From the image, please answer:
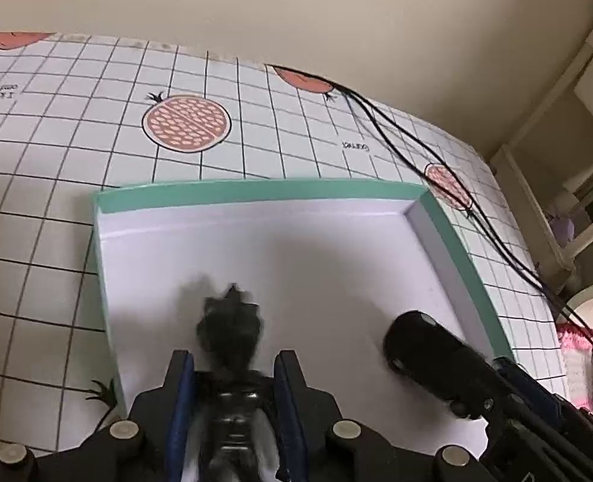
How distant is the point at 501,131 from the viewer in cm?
57.2

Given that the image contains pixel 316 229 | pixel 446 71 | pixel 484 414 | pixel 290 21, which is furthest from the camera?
pixel 446 71

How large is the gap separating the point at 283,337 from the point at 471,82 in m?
0.517

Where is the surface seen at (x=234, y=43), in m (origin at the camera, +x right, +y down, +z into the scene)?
(-0.056, -0.207, 0.341)

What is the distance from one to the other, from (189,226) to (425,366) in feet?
0.483

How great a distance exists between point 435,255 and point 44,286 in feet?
0.802

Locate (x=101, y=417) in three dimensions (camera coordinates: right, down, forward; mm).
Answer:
(-78, 73, 123)

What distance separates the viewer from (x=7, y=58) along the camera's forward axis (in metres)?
0.214

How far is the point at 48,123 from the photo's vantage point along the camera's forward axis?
195 millimetres

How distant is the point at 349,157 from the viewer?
0.984ft

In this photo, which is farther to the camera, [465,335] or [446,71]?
[446,71]

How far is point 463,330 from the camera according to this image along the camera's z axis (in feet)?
0.772

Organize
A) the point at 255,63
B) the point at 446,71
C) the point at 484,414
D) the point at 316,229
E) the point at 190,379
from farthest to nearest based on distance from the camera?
the point at 446,71 → the point at 255,63 → the point at 316,229 → the point at 484,414 → the point at 190,379

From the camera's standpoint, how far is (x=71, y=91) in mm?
219

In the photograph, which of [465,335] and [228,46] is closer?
[465,335]

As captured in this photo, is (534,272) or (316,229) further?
(534,272)

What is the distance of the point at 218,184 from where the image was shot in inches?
7.63

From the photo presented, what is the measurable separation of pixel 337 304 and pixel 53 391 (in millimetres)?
153

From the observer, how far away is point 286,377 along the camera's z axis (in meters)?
0.099

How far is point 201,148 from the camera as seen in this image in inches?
9.25

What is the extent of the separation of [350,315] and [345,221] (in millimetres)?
69

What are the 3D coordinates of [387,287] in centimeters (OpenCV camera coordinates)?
(5.9, 2.9, 23.0)

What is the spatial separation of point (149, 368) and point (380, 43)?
46.0 cm
